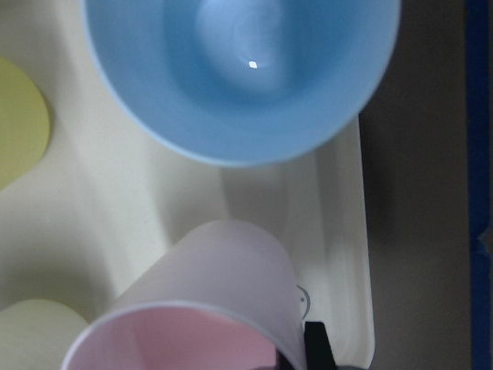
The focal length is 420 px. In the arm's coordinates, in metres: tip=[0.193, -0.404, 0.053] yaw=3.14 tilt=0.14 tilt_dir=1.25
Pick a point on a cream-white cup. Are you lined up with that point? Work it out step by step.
Cream-white cup: pixel (18, 350)
Spot straight below the gripper: (296, 281)
Gap right in the picture ≈ -0.122 m
Gap up in the picture ≈ -0.012 m
Picture right, in the arm's axes = (cos(yaw), sin(yaw)) = (cos(3.14), sin(3.14)) = (-1.000, 0.002)
Picture up, in the arm's axes = (-sin(yaw), cos(yaw)) = (-0.002, -1.000)
Move = gap right · picture right + gap up · picture up = -0.122 · (-1.000, 0.002) + (-0.012) · (-0.002, -1.000) = (0.122, 0.012) m
New position = tip + move = (0.193, -0.404) + (0.122, 0.012) = (0.315, -0.392) m
Distance to move = √(0.122² + 0.012²) = 0.123 m
Lined up (within 0.02 m)? 0.123 ≥ 0.02, so no
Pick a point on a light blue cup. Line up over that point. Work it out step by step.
Light blue cup: pixel (247, 58)
Spot straight below the gripper: (296, 281)
Gap right in the picture ≈ -0.021 m
Gap up in the picture ≈ 0.109 m
Picture right, in the arm's axes = (cos(yaw), sin(yaw)) = (cos(3.14), sin(3.14)) = (-1.000, 0.002)
Picture up, in the arm's axes = (-sin(yaw), cos(yaw)) = (-0.002, -1.000)
Move = gap right · picture right + gap up · picture up = -0.021 · (-1.000, 0.002) + 0.109 · (-0.002, -1.000) = (0.021, -0.109) m
New position = tip + move = (0.193, -0.404) + (0.021, -0.109) = (0.214, -0.513) m
Distance to move = √(0.021² + (-0.109)²) = 0.111 m
Lined up to begin with (within 0.02 m)? 0.111 ≥ 0.02, so no
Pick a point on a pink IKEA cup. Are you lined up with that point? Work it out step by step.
Pink IKEA cup: pixel (201, 333)
Spot straight below the gripper: (296, 281)
Gap right in the picture ≈ -0.043 m
Gap up in the picture ≈ -0.010 m
Picture right, in the arm's axes = (cos(yaw), sin(yaw)) = (cos(3.14), sin(3.14)) = (-1.000, 0.002)
Picture up, in the arm's axes = (-sin(yaw), cos(yaw)) = (-0.002, -1.000)
Move = gap right · picture right + gap up · picture up = -0.043 · (-1.000, 0.002) + (-0.010) · (-0.002, -1.000) = (0.043, 0.010) m
New position = tip + move = (0.193, -0.404) + (0.043, 0.010) = (0.236, -0.394) m
Distance to move = √(0.043² + 0.010²) = 0.044 m
Lined up (within 0.02 m)? 0.044 ≥ 0.02, so no
